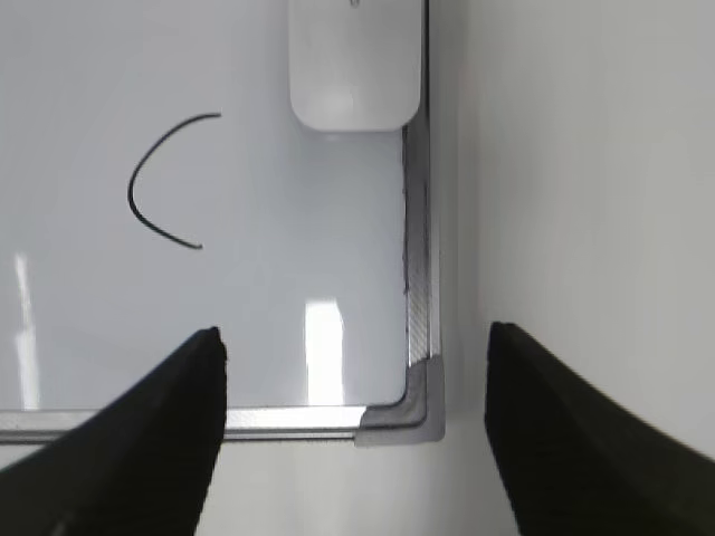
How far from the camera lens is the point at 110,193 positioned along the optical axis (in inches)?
11.35

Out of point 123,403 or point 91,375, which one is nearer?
point 123,403

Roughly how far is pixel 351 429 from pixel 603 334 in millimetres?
145

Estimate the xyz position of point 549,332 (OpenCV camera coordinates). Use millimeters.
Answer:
(102, 46, 298)

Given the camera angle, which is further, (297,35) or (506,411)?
(297,35)

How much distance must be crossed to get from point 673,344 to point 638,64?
15.0 centimetres

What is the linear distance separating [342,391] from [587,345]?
0.440ft

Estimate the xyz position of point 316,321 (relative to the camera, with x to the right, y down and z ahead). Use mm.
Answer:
(-23, 39, 290)

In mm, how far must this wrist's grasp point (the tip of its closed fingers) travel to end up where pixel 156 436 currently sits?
49

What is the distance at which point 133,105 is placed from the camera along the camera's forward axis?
0.938 ft

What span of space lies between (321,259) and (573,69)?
165 mm

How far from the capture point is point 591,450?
0.241ft

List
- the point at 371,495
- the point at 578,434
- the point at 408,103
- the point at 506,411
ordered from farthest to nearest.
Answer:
the point at 371,495 > the point at 408,103 > the point at 506,411 > the point at 578,434

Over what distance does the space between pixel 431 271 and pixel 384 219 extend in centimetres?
3.7

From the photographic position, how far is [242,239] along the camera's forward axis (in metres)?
0.288

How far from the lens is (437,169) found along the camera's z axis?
0.948 feet

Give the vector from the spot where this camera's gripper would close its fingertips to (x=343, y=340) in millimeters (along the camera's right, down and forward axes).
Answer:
(-8, 24, 170)

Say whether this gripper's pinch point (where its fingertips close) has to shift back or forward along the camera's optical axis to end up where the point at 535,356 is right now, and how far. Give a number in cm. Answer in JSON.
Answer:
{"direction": "back", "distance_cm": 2.0}

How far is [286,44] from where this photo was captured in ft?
0.930

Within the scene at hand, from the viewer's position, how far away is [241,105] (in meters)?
0.285

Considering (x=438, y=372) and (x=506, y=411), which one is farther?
(x=438, y=372)

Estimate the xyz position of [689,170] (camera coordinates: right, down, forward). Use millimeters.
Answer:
(174, -41, 291)

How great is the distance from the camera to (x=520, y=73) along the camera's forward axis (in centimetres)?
28.9

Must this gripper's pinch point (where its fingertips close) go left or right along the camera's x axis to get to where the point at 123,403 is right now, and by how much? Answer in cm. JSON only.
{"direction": "left", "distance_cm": 3.6}

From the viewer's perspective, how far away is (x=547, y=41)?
0.945 ft

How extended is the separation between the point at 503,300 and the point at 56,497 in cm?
25.9

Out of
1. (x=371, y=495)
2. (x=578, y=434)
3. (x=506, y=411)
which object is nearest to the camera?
(x=578, y=434)
